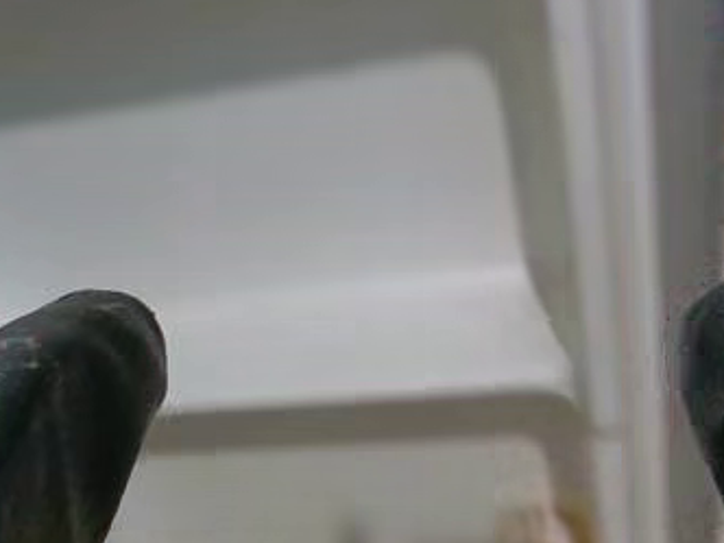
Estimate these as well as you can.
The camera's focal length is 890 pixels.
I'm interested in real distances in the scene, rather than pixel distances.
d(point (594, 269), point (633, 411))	76 millimetres.
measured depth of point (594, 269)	353 millimetres.
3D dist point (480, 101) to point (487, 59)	21 millimetres.
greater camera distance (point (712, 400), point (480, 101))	Point (480, 101).
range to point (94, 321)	87 millimetres.
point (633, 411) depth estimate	388 millimetres.
